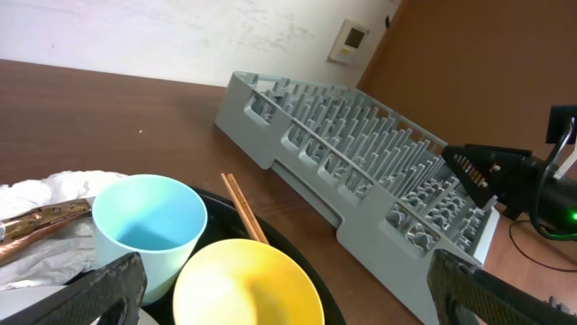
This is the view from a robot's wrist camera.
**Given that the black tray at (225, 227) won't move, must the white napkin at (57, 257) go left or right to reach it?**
Right

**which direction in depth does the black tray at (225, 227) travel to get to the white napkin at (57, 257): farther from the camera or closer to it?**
Closer

